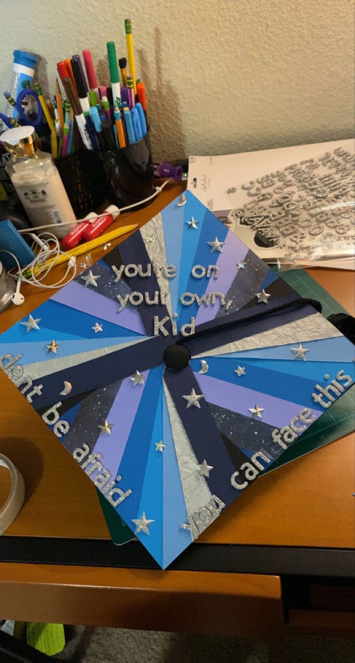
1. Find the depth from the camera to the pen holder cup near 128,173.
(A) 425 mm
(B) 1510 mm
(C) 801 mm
(C)
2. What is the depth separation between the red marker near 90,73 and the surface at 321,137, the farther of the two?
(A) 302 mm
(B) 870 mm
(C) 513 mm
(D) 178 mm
(D)
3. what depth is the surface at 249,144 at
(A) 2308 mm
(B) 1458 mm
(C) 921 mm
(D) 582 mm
(C)
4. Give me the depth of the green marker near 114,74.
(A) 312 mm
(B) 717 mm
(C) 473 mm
(B)
